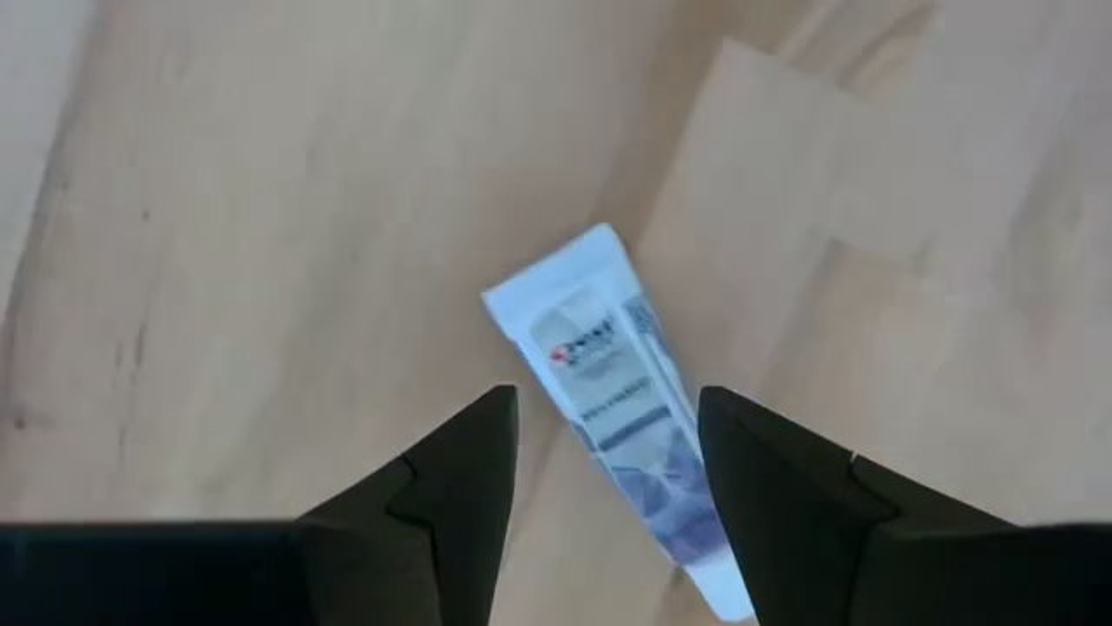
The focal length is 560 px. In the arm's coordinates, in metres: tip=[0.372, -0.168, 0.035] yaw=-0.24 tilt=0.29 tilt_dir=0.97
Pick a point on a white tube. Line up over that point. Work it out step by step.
White tube: pixel (619, 418)
Where the gripper would land: (592, 390)
Error right in the image ≈ 0.007 m
Error up in the image ≈ -0.008 m
Image right, in the arm's axes = (cos(yaw), sin(yaw)) = (cos(-0.24), sin(-0.24)) = (0.971, -0.238)
Image up, in the arm's axes = (-sin(yaw), cos(yaw)) = (0.238, 0.971)
Move = error right · image right + error up · image up = 0.007 · (0.971, -0.238) + (-0.008) · (0.238, 0.971) = (0.005, -0.009) m
Target = tip + move = (0.372, -0.168) + (0.005, -0.009) = (0.377, -0.177) m
Distance to move = √(0.005² + (-0.009)²) = 0.010 m
Lined up before the move (within 0.02 m)? 0.010 < 0.02, so yes
